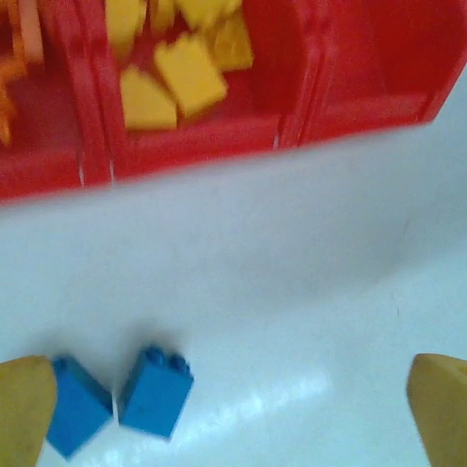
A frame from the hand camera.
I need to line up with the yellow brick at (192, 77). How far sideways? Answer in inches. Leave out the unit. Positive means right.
-0.9
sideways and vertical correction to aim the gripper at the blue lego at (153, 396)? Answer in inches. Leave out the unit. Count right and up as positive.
[-1.7, -4.2]
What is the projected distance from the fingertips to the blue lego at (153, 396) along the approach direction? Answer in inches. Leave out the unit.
3.4
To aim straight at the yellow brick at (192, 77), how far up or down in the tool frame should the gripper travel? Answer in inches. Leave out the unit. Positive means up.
2.2
